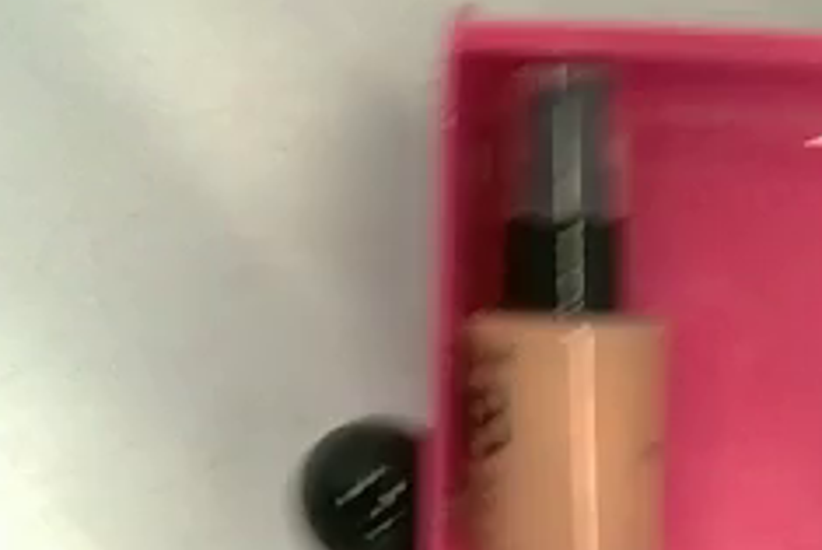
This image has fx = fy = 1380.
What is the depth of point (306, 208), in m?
0.35
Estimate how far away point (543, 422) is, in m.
0.24
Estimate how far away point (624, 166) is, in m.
0.25
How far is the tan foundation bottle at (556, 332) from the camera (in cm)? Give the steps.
Actual span ~ 3.4 cm
Edges: (466, 332), (659, 332)
Span in the image = 659 - 466 = 193 px
Depth = focal length * actual span / span in the image = 1380 * 3.4 / 193 = 24.3 cm
